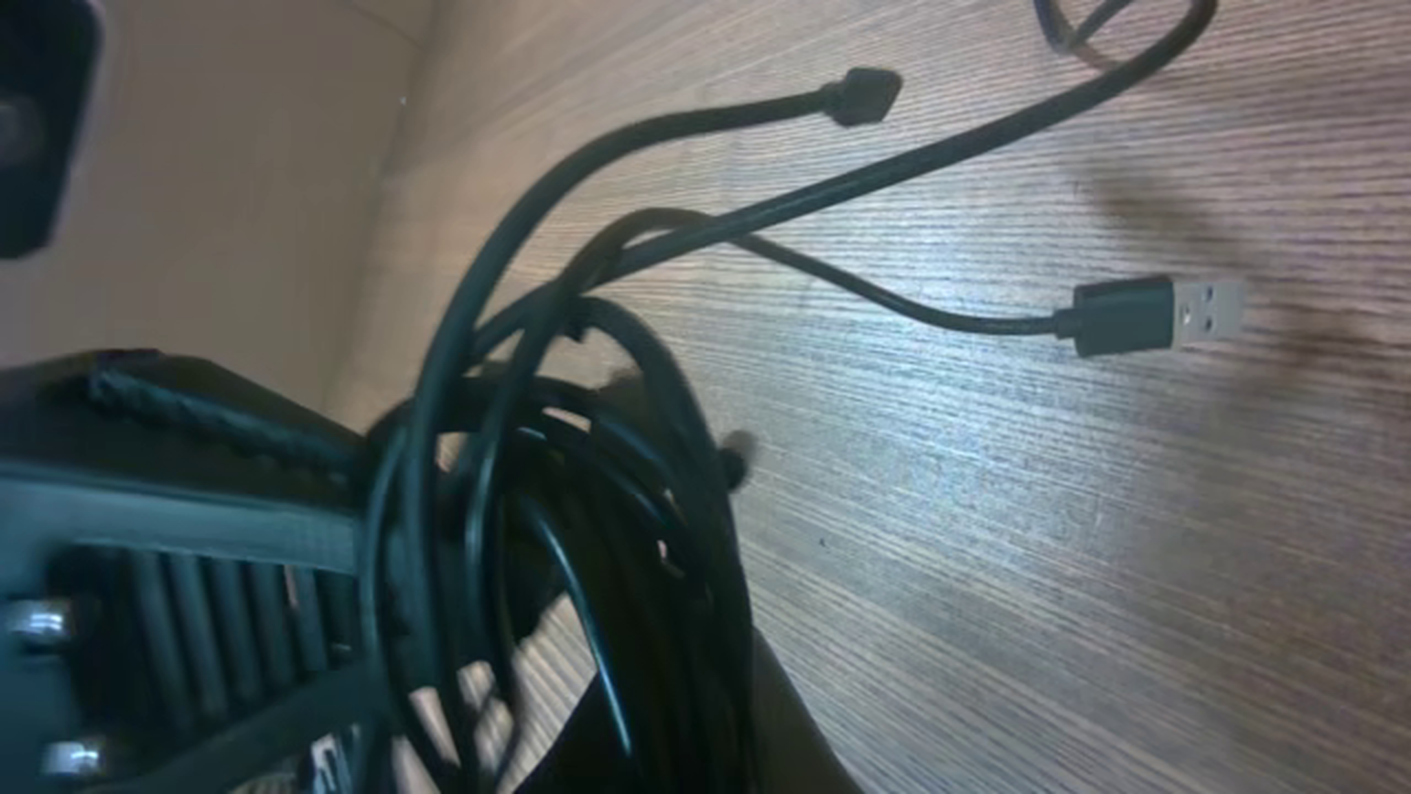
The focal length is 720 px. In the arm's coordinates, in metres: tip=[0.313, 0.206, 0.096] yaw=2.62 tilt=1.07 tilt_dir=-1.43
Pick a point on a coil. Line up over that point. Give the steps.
Coil: at (552, 475)
Going straight down, the gripper lands at: (1053, 655)
Offset right in the picture ≈ -0.007 m
Offset up in the picture ≈ 0.022 m
Picture right, in the arm's axes = (cos(yaw), sin(yaw)) = (cos(2.62), sin(2.62)) = (-0.867, 0.498)
Picture up, in the arm's axes = (-sin(yaw), cos(yaw)) = (-0.498, -0.867)
Move = offset right × picture right + offset up × picture up = -0.007 × (-0.867, 0.498) + 0.022 × (-0.498, -0.867) = (-0.005, -0.023) m
New position = tip + move = (0.313, 0.206) + (-0.005, -0.023) = (0.308, 0.183) m
Distance to move = √((-0.005)² + (-0.023)²) = 0.024 m
Lined up to begin with (within 0.02 m)? 0.024 ≥ 0.02, so no
